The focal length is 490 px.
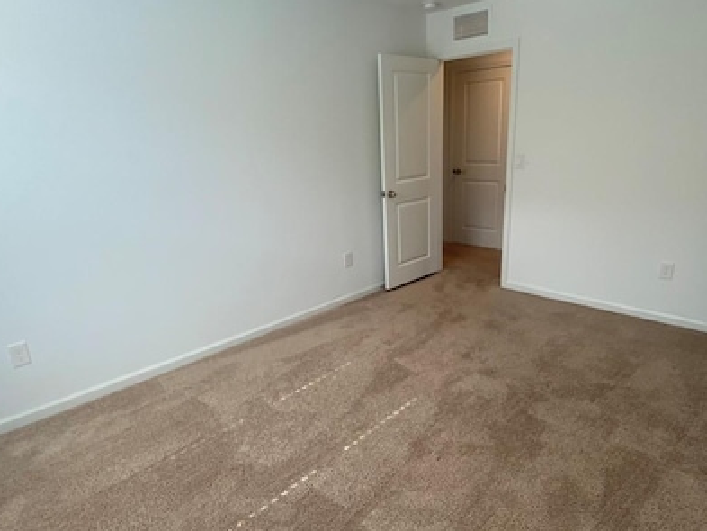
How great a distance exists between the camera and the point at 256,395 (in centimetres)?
270

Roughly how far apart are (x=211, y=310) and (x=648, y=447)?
253cm

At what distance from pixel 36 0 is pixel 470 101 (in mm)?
4145

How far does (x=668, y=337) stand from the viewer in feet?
10.3

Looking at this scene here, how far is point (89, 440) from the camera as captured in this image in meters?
2.41

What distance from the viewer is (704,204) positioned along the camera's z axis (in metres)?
3.04

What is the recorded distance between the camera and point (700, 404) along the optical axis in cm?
238

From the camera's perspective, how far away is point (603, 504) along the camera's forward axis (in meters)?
1.79

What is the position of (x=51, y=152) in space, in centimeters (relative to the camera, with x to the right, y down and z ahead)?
(-144, -54, 245)

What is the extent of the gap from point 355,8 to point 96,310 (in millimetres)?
2699

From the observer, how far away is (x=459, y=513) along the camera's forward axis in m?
1.79

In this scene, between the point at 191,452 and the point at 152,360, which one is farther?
the point at 152,360

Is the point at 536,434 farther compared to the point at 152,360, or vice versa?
the point at 152,360

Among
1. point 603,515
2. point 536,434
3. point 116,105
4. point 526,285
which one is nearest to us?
point 603,515

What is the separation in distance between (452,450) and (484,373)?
2.46 ft

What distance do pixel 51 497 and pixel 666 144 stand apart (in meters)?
3.86

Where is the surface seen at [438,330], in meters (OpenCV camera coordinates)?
(0.60, 0.46, 3.40)

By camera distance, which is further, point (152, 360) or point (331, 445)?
point (152, 360)

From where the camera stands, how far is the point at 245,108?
3.13 m

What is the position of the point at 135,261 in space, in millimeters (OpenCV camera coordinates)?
(-1208, -15, 2806)

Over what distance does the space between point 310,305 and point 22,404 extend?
1.86m

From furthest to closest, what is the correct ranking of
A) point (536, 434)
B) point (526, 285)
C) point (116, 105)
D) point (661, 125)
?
point (526, 285) > point (661, 125) > point (116, 105) > point (536, 434)

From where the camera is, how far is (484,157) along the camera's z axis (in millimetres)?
5423
